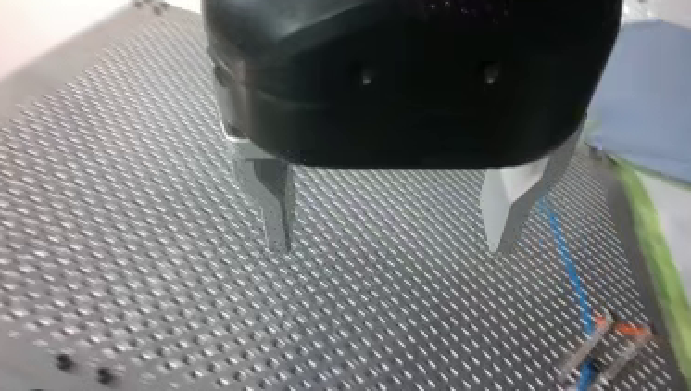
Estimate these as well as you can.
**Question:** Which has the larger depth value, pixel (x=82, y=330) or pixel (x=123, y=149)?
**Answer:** pixel (x=123, y=149)

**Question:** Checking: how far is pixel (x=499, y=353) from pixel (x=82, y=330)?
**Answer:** 0.355 m

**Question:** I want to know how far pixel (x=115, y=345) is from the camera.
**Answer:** 0.419 m

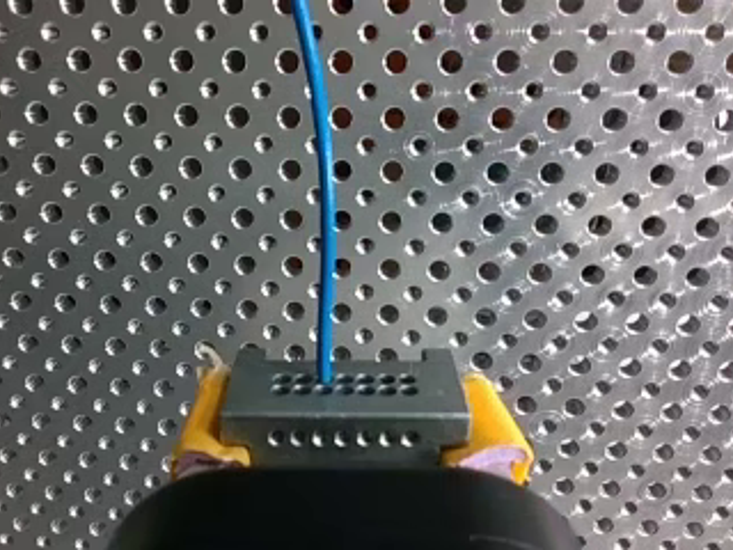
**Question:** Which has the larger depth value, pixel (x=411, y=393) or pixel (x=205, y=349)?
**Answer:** pixel (x=205, y=349)

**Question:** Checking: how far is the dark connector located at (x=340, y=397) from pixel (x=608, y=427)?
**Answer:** 0.222 m

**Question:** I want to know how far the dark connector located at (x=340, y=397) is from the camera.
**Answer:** 0.114 m

